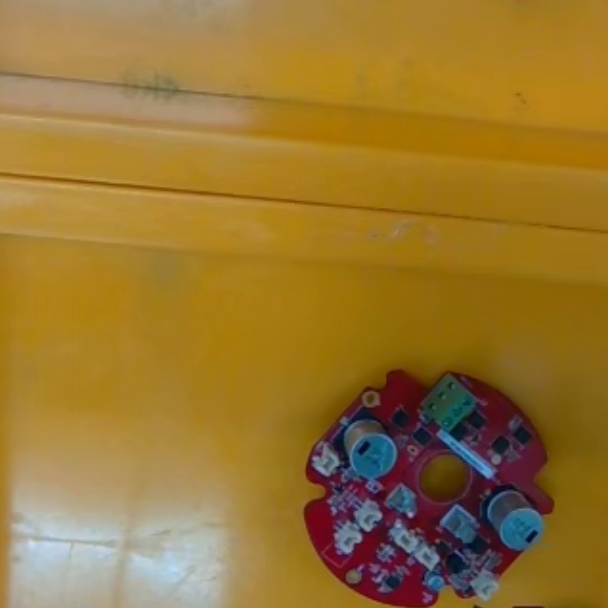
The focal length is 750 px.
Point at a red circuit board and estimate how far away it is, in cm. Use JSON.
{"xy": [387, 538], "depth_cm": 27.5}
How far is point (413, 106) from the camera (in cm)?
24.5
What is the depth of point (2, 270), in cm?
25.9
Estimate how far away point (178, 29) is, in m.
0.237
